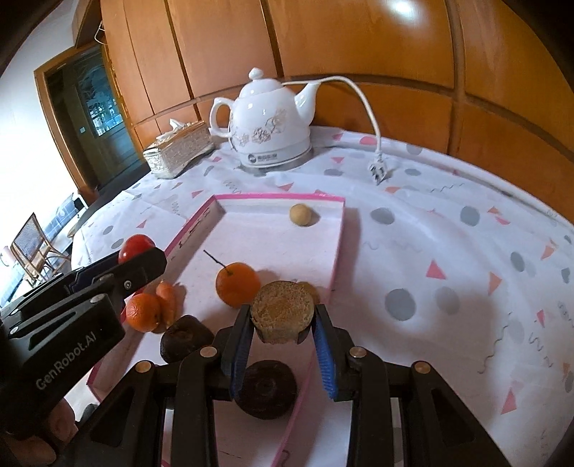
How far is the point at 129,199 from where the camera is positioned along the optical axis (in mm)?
482

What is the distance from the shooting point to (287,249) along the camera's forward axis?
239 mm

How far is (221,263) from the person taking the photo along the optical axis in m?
0.242

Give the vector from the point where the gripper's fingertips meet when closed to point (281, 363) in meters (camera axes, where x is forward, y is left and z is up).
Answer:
(0.009, 0.001, -0.041)

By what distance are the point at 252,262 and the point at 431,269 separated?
192 mm

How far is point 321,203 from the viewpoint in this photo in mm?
253

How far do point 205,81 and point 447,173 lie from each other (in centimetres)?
69.8

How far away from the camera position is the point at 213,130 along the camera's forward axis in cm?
40.8

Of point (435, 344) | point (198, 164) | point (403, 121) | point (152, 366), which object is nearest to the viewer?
point (152, 366)

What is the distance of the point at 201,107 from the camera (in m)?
0.607

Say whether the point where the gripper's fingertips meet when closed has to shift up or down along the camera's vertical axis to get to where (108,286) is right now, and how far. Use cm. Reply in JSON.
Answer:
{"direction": "up", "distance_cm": 2.0}

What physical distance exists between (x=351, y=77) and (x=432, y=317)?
0.433 m

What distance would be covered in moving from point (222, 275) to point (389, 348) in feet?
0.498

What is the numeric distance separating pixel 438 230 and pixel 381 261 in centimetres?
9.7

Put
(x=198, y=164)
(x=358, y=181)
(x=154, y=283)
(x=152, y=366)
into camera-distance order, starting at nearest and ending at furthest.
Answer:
(x=152, y=366) < (x=154, y=283) < (x=358, y=181) < (x=198, y=164)

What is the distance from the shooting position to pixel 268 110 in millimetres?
312

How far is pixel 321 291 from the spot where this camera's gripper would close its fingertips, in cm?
7.4

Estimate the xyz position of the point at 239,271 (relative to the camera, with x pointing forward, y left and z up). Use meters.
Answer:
(0.185, 0.035, -0.018)

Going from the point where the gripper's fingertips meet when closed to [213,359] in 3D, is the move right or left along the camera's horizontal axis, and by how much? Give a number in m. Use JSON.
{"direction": "left", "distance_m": 0.027}

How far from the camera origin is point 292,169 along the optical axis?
0.385 meters

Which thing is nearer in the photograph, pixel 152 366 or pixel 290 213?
pixel 152 366

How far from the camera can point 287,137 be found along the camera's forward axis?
34.5 cm

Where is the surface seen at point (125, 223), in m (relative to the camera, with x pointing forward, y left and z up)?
(0.392, 0.338, 0.059)

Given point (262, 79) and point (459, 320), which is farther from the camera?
point (262, 79)

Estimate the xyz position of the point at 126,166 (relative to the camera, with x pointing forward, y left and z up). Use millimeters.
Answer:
(3170, 2892, 1576)

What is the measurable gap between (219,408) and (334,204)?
0.234 metres

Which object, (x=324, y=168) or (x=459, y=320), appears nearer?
(x=459, y=320)
